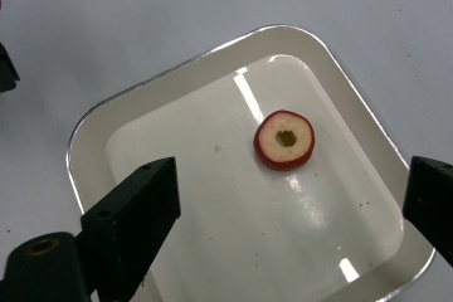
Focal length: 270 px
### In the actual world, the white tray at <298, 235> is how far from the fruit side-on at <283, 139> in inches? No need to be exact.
2

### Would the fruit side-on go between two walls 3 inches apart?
Yes

